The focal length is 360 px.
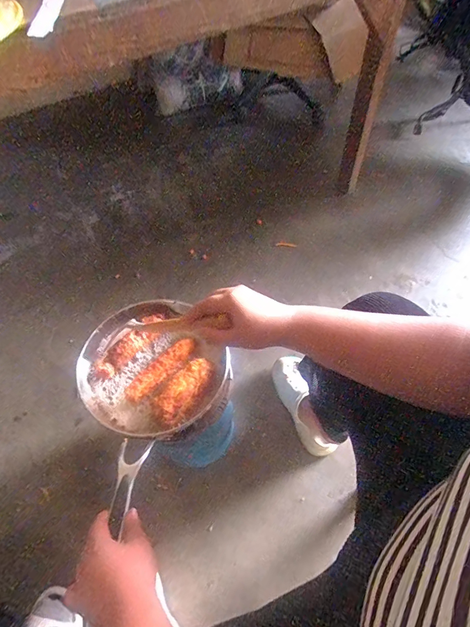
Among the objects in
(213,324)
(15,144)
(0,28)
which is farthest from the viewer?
(15,144)

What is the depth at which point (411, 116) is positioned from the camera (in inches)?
60.95

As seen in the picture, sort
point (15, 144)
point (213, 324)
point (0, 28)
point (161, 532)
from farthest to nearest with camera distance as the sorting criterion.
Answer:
1. point (15, 144)
2. point (161, 532)
3. point (0, 28)
4. point (213, 324)

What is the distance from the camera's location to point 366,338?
1.308ft

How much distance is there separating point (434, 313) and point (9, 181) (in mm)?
1365

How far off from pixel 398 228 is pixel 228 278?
62.5 cm

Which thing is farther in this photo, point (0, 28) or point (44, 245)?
point (44, 245)

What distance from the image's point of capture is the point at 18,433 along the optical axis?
3.068ft

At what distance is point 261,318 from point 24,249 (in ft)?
3.428

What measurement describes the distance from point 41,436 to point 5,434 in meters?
0.091

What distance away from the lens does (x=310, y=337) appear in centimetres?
42.0

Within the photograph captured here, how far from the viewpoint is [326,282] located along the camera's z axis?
116.3cm

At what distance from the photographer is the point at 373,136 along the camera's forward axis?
4.593 feet

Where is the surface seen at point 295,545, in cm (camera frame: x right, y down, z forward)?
(13.6, 50.9, 77.8)

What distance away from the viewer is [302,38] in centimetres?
118.8

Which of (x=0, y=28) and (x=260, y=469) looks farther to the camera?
(x=260, y=469)

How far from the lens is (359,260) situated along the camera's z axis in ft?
3.894

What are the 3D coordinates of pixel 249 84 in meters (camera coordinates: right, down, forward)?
(0.063, -0.914, 1.478)

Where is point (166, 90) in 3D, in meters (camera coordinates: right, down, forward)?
(-0.279, -0.920, 1.537)

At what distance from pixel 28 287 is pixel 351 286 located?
0.995 meters

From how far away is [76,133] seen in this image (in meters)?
1.123

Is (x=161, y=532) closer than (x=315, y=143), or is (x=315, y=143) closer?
(x=161, y=532)

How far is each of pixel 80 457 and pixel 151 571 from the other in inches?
24.47
